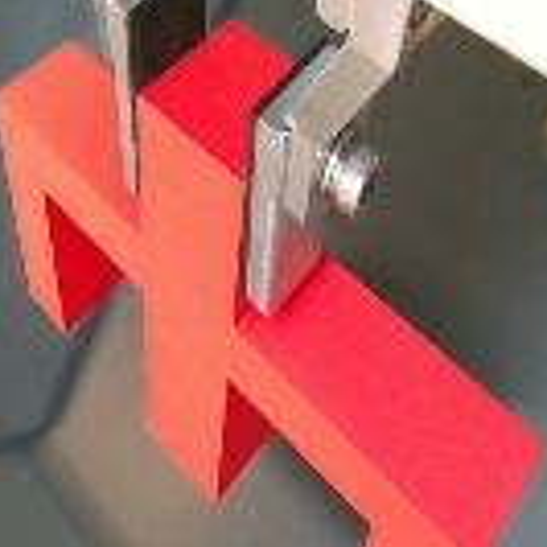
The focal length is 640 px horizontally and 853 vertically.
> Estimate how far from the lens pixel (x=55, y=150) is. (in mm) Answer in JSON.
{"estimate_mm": 168}
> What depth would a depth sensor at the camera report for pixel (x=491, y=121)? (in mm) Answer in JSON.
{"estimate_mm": 402}
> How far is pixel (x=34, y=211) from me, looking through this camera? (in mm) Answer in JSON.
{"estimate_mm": 189}
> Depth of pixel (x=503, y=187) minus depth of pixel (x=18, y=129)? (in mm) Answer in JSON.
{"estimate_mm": 221}
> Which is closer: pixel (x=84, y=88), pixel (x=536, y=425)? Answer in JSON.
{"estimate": "pixel (x=84, y=88)"}
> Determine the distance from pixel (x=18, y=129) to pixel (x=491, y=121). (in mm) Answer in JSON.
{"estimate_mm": 302}
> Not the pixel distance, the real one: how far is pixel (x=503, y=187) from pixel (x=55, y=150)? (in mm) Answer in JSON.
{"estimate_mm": 297}
